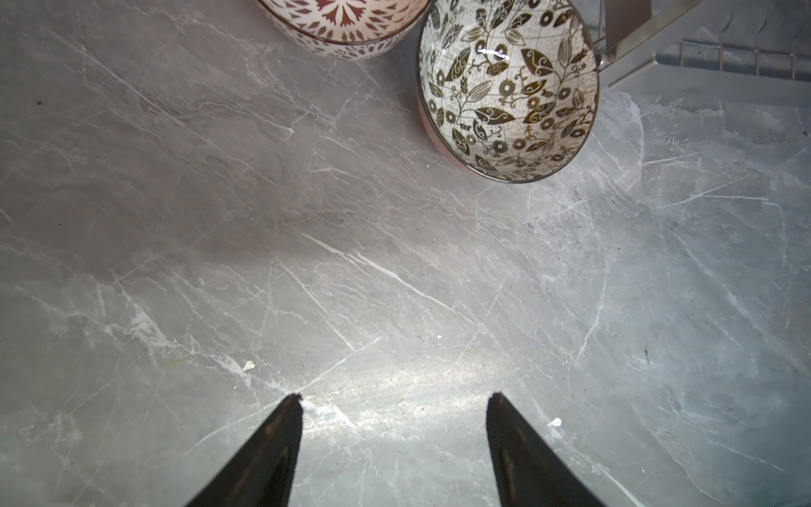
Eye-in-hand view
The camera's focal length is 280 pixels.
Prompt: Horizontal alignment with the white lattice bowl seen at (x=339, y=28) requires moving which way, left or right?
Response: Hmm, left.

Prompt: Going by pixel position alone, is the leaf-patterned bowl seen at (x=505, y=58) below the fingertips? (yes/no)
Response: No.

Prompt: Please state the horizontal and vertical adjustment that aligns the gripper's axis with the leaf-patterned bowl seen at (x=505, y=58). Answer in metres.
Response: In the gripper frame, pointing the fingers straight at the leaf-patterned bowl seen at (x=505, y=58) calls for a shift of 0.079 m to the right and 0.110 m up.

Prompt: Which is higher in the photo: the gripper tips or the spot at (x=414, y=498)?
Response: In the photo, the gripper tips appear higher than the spot at (x=414, y=498).

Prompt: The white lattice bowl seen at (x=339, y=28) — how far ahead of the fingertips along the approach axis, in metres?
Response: Around 0.166 m to go.

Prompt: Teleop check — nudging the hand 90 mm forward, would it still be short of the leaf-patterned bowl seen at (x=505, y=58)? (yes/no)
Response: yes

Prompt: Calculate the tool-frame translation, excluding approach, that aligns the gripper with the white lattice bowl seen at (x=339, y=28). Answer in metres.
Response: Aligning the claw with the white lattice bowl seen at (x=339, y=28) in the gripper's own frame takes 0.038 m to the left and 0.125 m up.

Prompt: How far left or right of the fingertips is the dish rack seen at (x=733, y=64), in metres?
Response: I'd say 0.219 m to the right.

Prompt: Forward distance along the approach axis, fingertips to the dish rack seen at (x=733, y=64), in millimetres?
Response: Roughly 153 mm ahead of the tips.

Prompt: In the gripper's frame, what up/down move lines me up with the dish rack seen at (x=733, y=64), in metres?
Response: For the arm to point straight at the dish rack seen at (x=733, y=64), its up/down shift in the end effector's frame is 0.105 m up.

